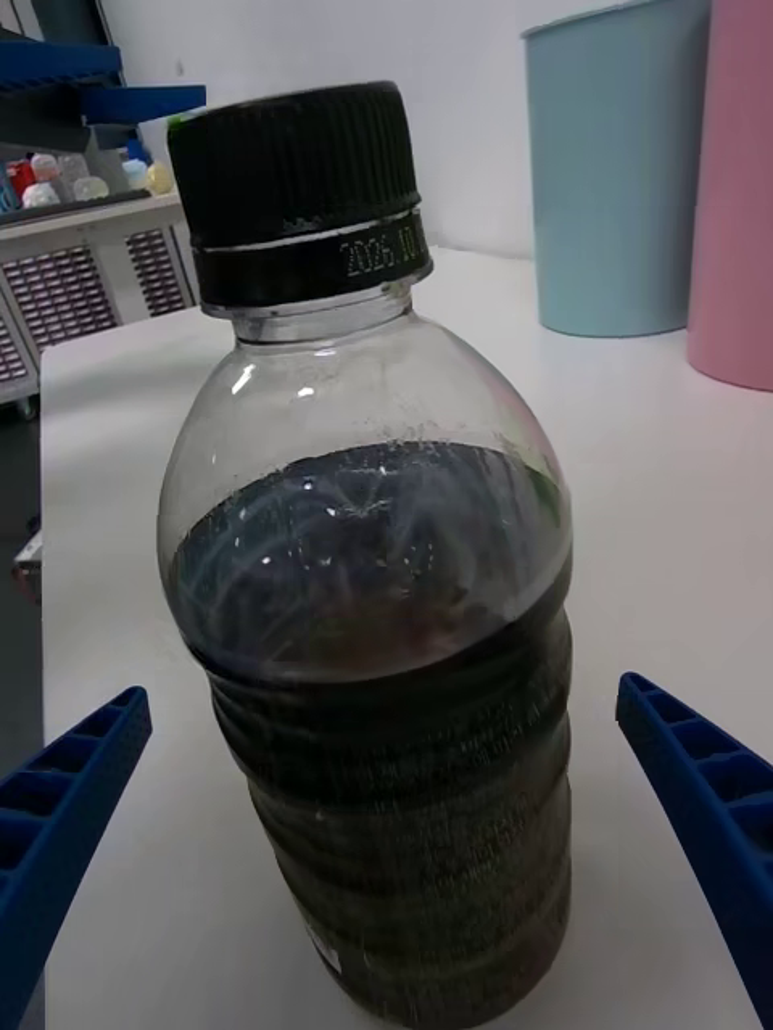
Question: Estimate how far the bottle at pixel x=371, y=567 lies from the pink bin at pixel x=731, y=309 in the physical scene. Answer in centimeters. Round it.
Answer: 41 cm

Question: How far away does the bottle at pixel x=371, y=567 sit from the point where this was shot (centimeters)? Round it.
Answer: 8 cm

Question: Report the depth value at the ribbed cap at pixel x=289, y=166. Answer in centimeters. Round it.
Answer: 7 cm

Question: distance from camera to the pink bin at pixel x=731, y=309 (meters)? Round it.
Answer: 0.39 m

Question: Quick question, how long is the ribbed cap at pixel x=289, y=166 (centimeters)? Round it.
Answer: 3 cm

